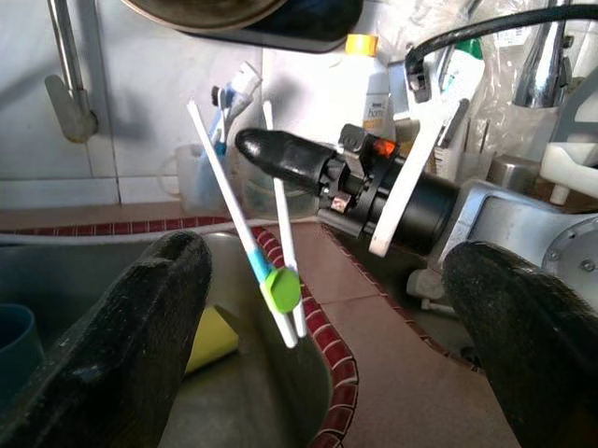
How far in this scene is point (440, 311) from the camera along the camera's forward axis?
587mm

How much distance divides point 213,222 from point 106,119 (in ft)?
0.603

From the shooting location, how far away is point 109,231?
438 mm

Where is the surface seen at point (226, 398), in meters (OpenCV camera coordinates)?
(-0.085, 0.202, 0.422)

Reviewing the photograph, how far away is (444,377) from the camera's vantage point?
0.266 metres

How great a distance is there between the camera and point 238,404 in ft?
1.365

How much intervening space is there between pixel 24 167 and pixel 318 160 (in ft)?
1.361

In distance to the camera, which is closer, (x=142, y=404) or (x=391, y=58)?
(x=142, y=404)

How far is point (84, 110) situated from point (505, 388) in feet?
1.546

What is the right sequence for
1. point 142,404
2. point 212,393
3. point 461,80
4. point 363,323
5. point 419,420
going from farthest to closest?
1. point 461,80
2. point 212,393
3. point 363,323
4. point 419,420
5. point 142,404

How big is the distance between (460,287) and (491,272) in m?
0.012

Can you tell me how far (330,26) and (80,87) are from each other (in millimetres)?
305

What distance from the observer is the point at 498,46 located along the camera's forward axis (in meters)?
0.540

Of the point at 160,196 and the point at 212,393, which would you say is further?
the point at 160,196

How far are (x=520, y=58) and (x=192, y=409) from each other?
0.618m

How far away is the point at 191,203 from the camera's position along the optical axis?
0.481 m

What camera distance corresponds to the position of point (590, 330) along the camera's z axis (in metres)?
0.060

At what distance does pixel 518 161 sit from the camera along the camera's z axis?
0.636 metres

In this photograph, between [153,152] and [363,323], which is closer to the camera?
[363,323]

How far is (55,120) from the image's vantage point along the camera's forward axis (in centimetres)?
44.6

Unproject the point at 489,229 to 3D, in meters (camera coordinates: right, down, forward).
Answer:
(0.098, 0.004, 0.196)

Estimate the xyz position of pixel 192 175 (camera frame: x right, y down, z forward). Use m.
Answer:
(-0.136, -0.056, 0.465)

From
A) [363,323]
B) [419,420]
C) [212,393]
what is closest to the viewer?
[419,420]
